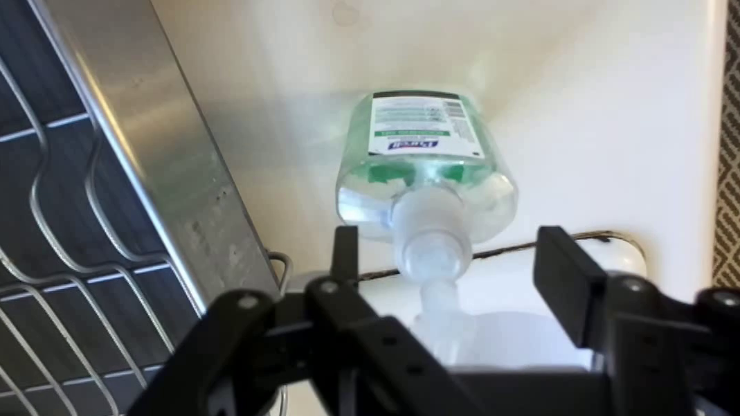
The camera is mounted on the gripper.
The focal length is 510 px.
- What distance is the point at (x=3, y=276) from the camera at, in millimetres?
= 289
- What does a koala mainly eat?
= A koala mainly eats eucalyptus leaves.
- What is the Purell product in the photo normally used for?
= It is normally used for cleaning hands.
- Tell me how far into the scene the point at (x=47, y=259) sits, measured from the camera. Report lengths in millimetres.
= 280
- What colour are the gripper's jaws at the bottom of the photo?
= The gripper's jaws are black.
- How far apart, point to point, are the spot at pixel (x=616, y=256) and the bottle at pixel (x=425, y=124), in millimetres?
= 176
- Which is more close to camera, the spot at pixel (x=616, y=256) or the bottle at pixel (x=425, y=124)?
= bottle
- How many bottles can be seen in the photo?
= One bottle.
